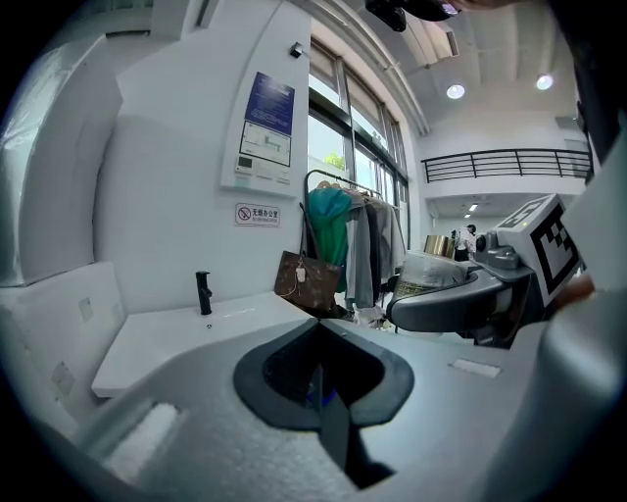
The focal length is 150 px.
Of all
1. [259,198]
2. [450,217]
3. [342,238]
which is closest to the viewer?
[259,198]

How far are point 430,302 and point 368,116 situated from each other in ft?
10.822

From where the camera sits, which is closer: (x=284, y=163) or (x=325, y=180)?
(x=284, y=163)

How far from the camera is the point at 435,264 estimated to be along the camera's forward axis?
0.112 meters

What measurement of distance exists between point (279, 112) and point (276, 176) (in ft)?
1.460

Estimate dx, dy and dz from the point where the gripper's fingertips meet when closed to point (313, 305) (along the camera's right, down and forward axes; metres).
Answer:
(-0.011, 0.251, 0.652)

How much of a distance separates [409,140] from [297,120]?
3838mm

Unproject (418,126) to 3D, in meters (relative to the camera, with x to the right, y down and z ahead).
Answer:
(3.063, -3.586, 3.064)

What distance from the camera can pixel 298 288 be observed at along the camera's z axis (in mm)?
765

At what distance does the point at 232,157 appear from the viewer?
0.579 meters

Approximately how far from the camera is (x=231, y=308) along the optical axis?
57.1 centimetres

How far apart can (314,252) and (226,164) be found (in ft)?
2.178

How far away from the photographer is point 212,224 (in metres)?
0.588

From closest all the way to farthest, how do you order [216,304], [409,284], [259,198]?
[409,284], [216,304], [259,198]

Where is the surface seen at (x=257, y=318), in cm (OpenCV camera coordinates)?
(-22.6, 27.4, 53.0)

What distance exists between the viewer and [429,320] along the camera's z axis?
0.092m

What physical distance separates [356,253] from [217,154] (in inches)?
35.83

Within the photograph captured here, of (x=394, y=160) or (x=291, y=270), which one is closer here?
(x=291, y=270)

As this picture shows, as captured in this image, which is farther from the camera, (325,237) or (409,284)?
(325,237)

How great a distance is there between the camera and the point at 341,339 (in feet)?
0.257

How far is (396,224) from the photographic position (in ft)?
3.665

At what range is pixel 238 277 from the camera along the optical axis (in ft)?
2.215

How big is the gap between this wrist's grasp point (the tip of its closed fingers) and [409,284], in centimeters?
8.6

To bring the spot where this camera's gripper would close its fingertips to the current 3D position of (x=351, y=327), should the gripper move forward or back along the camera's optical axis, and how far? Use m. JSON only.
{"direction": "back", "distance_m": 0.019}

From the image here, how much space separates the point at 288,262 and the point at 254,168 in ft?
1.730

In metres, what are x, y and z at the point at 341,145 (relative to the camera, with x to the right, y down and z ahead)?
(0.339, -1.306, 1.637)

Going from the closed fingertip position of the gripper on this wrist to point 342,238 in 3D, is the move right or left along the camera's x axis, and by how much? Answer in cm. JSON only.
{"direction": "right", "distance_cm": 16.6}
